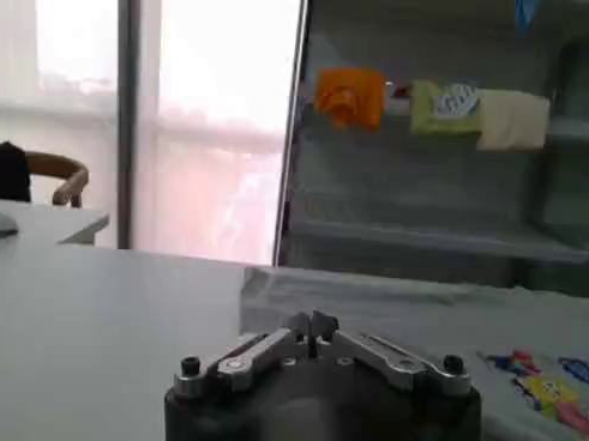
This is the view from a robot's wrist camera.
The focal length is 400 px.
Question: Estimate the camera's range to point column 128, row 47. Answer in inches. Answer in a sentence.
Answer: The z-distance from the camera to point column 128, row 47 is 62.0 inches.

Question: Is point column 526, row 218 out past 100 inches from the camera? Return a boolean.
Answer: false

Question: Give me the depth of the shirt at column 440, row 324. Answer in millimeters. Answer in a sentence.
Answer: From the viewpoint of this photo, the shirt at column 440, row 324 is 492 millimeters away.

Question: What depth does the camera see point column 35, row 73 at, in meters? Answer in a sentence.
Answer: From the lens, point column 35, row 73 is about 1.626 meters away.

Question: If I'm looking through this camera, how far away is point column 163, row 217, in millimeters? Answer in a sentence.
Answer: Point column 163, row 217 appears at a camera distance of 1755 millimeters.

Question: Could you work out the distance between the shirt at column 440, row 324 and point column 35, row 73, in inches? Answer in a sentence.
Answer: The direct distance between the shirt at column 440, row 324 and point column 35, row 73 works out to 73.0 inches.

